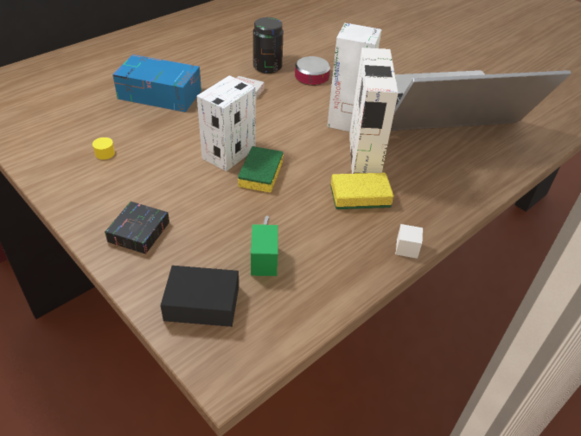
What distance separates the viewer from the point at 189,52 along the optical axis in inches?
56.79

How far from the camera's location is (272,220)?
1.017 meters

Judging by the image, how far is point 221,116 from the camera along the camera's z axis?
102.3 cm

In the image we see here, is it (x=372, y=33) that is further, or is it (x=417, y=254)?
(x=372, y=33)

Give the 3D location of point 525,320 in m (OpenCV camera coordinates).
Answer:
(0.096, 0.042, 0.233)

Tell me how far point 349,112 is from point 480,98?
26.2 centimetres

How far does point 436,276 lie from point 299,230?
4.054 feet

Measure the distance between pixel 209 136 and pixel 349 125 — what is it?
1.033ft

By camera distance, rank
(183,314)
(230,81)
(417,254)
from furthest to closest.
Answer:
(230,81)
(417,254)
(183,314)

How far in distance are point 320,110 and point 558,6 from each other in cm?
97.7

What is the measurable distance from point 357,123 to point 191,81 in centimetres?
40.3

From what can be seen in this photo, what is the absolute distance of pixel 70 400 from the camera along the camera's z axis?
5.536 feet

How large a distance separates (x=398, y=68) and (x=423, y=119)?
0.283 metres

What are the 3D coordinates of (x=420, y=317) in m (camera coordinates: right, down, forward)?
(0.451, 0.346, 1.964)

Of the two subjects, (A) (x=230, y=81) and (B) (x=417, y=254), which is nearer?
(B) (x=417, y=254)

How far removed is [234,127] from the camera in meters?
1.064

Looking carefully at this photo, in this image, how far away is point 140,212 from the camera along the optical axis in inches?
38.51

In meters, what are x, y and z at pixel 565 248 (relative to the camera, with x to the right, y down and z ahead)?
(0.098, 0.011, 0.203)

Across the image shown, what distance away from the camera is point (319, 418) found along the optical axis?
1.684 meters

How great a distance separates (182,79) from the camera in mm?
1228

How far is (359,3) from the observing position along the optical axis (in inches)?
67.00

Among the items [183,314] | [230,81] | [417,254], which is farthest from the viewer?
[230,81]
